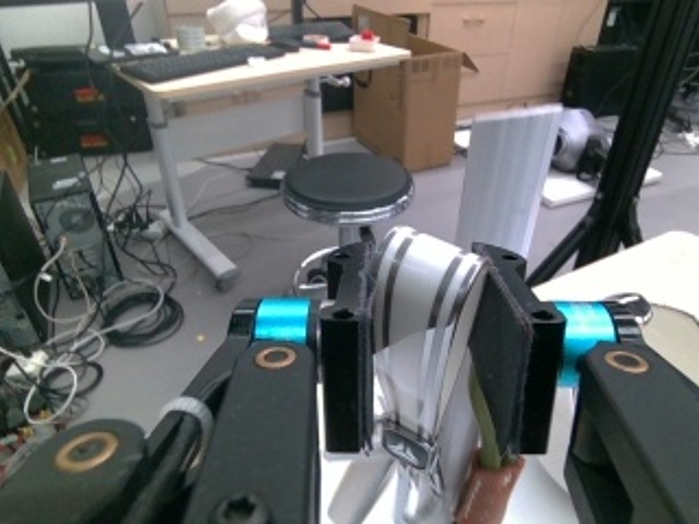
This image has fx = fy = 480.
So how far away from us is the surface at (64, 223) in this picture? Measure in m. 1.34
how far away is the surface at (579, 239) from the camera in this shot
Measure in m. 1.31
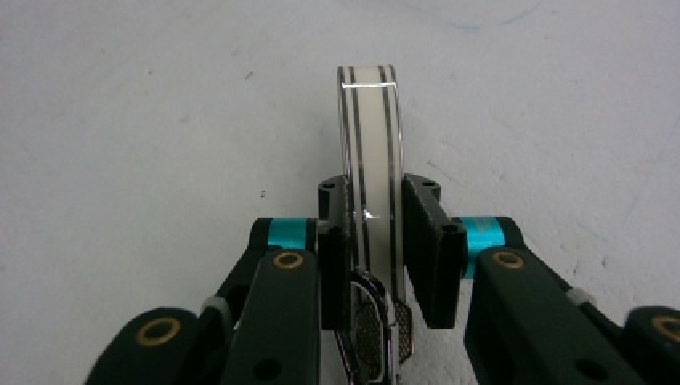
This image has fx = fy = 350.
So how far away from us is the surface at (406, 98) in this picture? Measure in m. 0.14
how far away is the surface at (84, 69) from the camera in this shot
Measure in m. 0.15
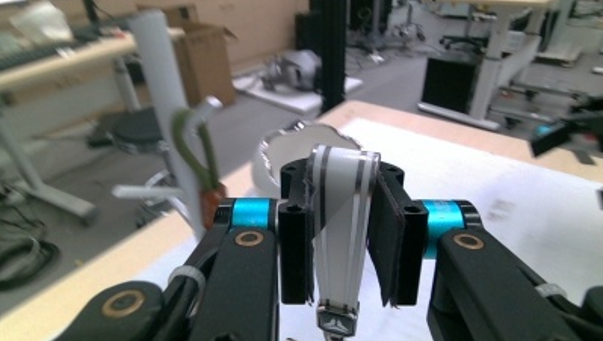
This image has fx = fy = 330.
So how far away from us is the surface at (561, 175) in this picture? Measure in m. 0.47
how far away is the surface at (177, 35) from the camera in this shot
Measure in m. 1.46
